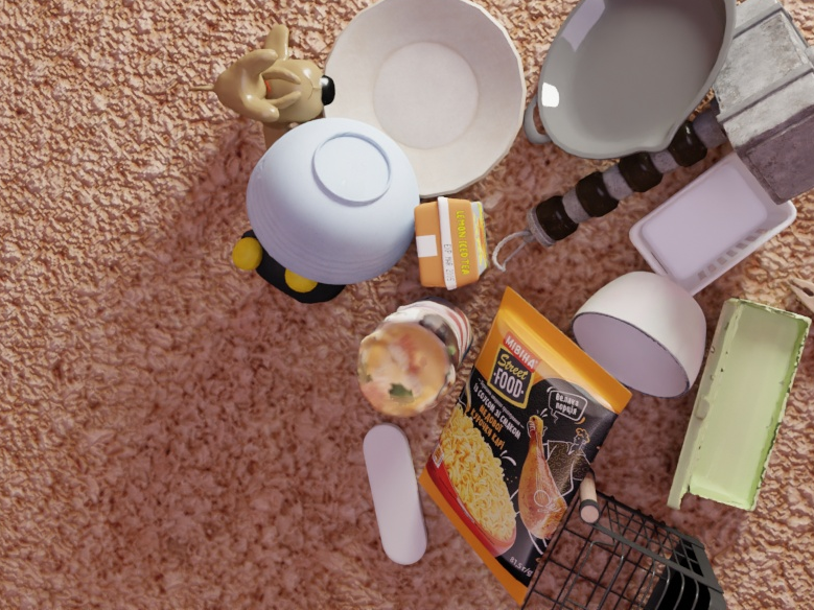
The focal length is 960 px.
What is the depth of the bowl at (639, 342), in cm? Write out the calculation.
Edges: (588, 298), (693, 384)
Actual span: about 11.8 cm
Span in the image = sqrt((693 - 588)^2 + (384 - 298)^2) = 136 px
Depth = focal length * actual span / span in the image = 960 * 11.8 / 136 = 83.3 cm
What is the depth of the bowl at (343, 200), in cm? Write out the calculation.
Edges: (245, 200), (419, 200)
Actual span: about 14.7 cm
Span in the image = 419 - 245 = 174 px
Depth = focal length * actual span / span in the image = 960 * 14.7 / 174 = 81.1 cm
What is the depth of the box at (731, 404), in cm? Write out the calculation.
Edges: (769, 306), (712, 501)
Actual span: about 18.1 cm
Span in the image = sqrt((769 - 712)^2 + (501 - 306)^2) = 203 px
Depth = focal length * actual span / span in the image = 960 * 18.1 / 203 = 85.6 cm
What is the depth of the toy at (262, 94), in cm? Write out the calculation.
Edges: (194, 90), (283, 24)
Actual span: about 9.8 cm
Span in the image = sqrt((283 - 194)^2 + (90 - 24)^2) = 111 px
Depth = focal length * actual span / span in the image = 960 * 9.8 / 111 = 84.8 cm
